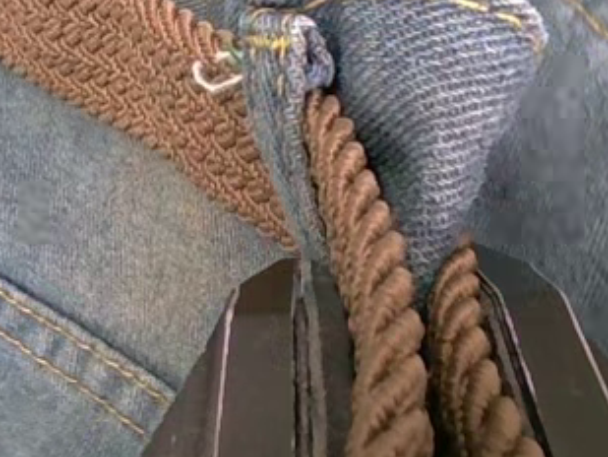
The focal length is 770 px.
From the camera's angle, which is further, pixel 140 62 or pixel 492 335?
pixel 140 62

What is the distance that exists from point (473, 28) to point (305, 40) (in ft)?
0.06

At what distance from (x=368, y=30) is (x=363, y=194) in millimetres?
20

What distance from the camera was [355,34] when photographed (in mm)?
85

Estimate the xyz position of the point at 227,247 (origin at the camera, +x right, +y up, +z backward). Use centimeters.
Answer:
(-1.1, -0.2, -10.7)

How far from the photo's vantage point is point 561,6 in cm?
11.6

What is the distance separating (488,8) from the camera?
0.08 metres

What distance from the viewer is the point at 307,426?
64 millimetres

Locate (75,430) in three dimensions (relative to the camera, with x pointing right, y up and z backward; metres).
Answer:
(-0.033, -0.029, -0.113)

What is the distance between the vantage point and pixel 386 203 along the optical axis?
7.7cm

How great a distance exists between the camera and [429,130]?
0.08m

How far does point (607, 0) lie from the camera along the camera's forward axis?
112mm

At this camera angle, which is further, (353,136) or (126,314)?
(126,314)

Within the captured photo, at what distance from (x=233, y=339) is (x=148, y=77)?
0.167 feet

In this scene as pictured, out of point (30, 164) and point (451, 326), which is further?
point (30, 164)

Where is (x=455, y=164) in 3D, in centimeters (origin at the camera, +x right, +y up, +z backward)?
(1.6, 0.7, -8.1)

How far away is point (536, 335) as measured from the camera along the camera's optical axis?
6.9cm

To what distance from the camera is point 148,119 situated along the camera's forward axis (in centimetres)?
11.1

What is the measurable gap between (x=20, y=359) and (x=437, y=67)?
0.256 ft

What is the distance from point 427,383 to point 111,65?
6.9 centimetres
